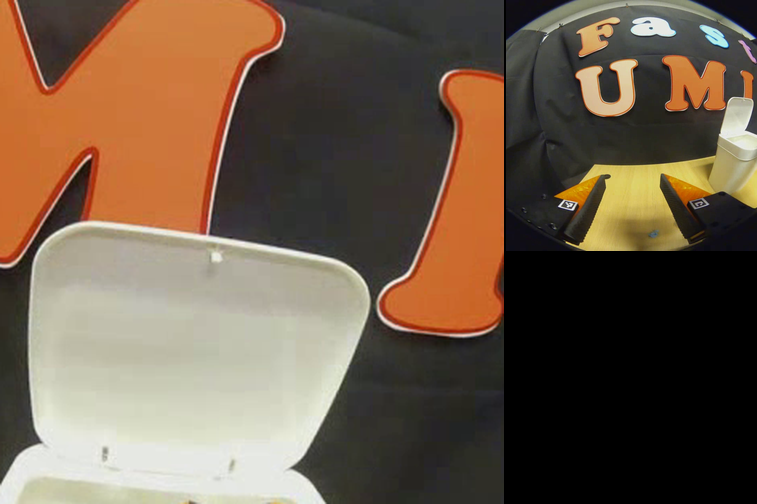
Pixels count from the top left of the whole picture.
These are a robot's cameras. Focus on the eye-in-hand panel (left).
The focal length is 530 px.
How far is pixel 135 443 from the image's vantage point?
33.4 cm

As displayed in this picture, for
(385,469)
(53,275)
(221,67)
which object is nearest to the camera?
(53,275)

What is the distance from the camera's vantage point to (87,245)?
27.7cm

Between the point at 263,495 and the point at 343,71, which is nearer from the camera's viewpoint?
the point at 263,495

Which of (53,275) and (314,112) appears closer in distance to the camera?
(53,275)

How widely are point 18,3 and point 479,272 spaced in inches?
20.77

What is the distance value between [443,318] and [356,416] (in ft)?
0.496

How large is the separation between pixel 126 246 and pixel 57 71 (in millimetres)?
214

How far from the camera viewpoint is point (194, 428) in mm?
338

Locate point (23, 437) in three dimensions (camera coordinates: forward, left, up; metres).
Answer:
(0.473, 0.242, -0.221)

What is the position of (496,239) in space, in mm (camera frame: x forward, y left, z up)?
(498, -258, 19)

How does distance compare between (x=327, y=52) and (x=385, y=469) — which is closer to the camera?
(x=327, y=52)

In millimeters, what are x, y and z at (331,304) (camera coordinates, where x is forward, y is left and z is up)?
(320, -51, -37)

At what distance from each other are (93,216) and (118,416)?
0.633 ft

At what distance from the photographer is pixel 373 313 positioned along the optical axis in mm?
491

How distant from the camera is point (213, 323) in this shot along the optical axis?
312 millimetres

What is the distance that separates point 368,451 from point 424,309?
0.199m

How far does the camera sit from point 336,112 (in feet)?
1.434

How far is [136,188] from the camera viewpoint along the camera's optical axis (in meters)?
0.420

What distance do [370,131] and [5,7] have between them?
34.5cm

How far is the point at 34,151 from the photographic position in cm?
39.4

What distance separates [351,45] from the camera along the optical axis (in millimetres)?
425

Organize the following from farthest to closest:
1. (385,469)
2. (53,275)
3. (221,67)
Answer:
(385,469), (221,67), (53,275)
